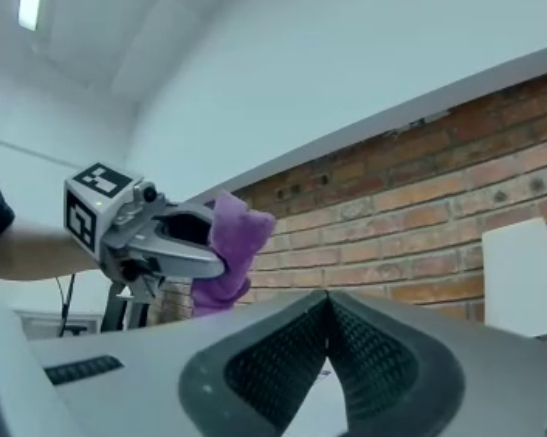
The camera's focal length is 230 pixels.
**Checking: how far is the cloth from my camera right now? I need it in inches. Return JSON.**
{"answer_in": 9.1}

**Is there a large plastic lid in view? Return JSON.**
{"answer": false}

**How far is the spot at (493, 298) away from the spot at (227, 166)? I need it in inches. Return JSON.**
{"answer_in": 33.5}

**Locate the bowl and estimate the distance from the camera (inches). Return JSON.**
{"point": null, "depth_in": null}

**How far away does the spot at (161, 81) sit from the point where this was shot? I need it in inches. Return JSON.**
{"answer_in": 82.5}

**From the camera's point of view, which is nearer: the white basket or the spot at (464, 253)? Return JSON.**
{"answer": null}

